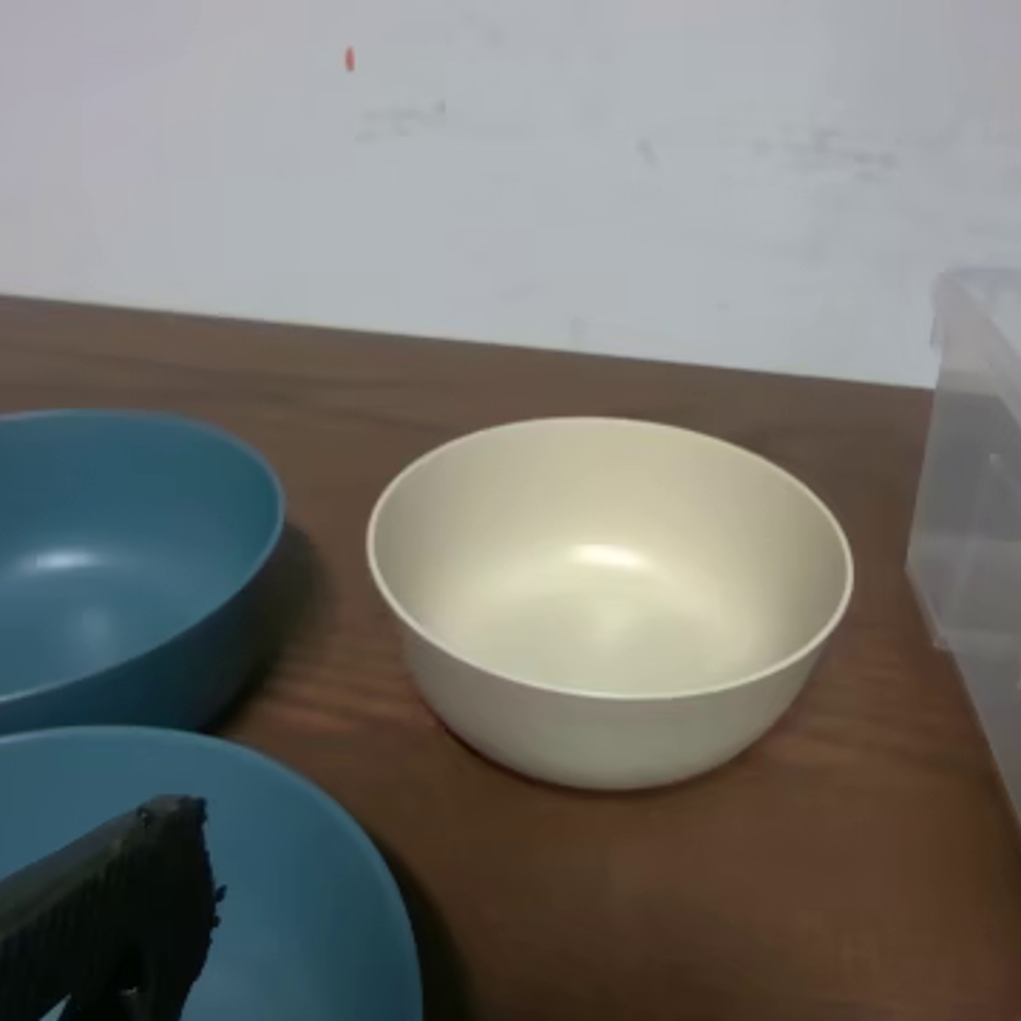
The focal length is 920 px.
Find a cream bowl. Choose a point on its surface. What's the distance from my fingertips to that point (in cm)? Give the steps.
Where the fingertips would meet: at (625, 838), depth ~ 9.5 cm
Cream bowl: at (611, 565), depth ~ 39.9 cm
Forward = object depth - fingertip depth = 39.9 - 9.5 = 30.4 cm
Right of the fingertips ~ -0.9 cm
Down from the fingertips ~ -1.1 cm
Total distance = sqrt(forward**2 + right**2 + down**2) = sqrt(30.4**2 + (-0.9)**2 + (-1.1)**2) = 30.4 cm
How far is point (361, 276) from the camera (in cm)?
60.5
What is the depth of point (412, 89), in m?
0.54
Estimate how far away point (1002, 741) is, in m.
0.32
